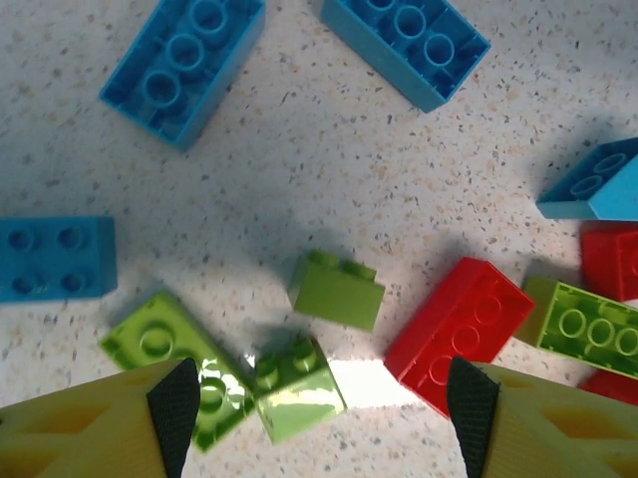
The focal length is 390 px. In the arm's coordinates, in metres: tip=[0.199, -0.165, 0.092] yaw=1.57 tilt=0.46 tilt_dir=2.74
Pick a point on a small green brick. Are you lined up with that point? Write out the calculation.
Small green brick: at (298, 392)
Where the gripper would land: (289, 305)
Error right in the picture ≈ 0.000 m
Error up in the picture ≈ -0.027 m
Picture right, in the arm's axes = (cos(yaw), sin(yaw)) = (cos(1.57), sin(1.57)) = (0.001, 1.000)
Picture up, in the arm's axes = (-sin(yaw), cos(yaw)) = (-1.000, 0.001)
Move = error right * picture right + error up * picture up = 0.000 * (0.001, 1.000) + (-0.027) * (-1.000, 0.001) = (0.027, 0.000) m
Goal = tip + move = (0.199, -0.165) + (0.027, 0.000) = (0.226, -0.165) m
Distance to move = sqrt(0.027^2 + 0.000^2) = 0.027 m
Lined up (within 0.02 m)? 0.027 >= 0.02, so no
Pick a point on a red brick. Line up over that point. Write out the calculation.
Red brick: at (465, 319)
Where the gripper would land: (289, 305)
Error right in the picture ≈ 0.072 m
Error up in the picture ≈ -0.004 m
Picture right, in the arm's axes = (cos(yaw), sin(yaw)) = (cos(1.57), sin(1.57)) = (0.001, 1.000)
Picture up, in the arm's axes = (-sin(yaw), cos(yaw)) = (-1.000, 0.001)
Move = error right * picture right + error up * picture up = 0.072 * (0.001, 1.000) + (-0.004) * (-1.000, 0.001) = (0.004, 0.072) m
Goal = tip + move = (0.199, -0.165) + (0.004, 0.072) = (0.203, -0.093) m
Distance to move = sqrt(0.004^2 + 0.072^2) = 0.072 m
Already lined up (within 0.02 m)? 0.072 >= 0.02, so no
